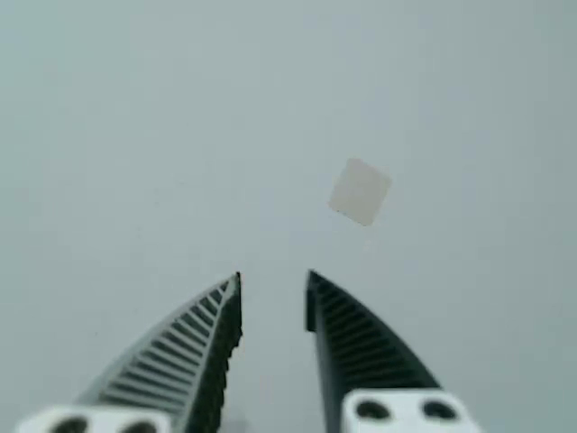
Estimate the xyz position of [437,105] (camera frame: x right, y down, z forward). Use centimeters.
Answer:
(13.9, -9.5, 36.5)

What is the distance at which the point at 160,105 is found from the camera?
33.0 cm

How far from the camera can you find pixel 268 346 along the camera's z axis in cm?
39.3

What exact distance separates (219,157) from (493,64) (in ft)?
0.847

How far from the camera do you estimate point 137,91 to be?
0.323 m

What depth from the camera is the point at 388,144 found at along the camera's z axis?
0.363 m

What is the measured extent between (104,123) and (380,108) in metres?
0.229

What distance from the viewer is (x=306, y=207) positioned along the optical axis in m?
0.367

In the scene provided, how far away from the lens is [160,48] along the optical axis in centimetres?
32.2

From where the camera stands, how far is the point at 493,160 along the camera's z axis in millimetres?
390

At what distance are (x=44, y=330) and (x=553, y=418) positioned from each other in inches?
21.06

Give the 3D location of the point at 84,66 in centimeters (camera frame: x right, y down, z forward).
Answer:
(-14.8, -11.1, 31.2)

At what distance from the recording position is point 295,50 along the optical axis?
337 mm

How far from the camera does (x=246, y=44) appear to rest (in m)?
0.330

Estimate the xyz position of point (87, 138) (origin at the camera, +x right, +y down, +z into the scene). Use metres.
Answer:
(-0.151, -0.058, 0.322)

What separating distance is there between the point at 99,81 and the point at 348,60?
0.659 feet

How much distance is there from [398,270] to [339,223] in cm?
7.7
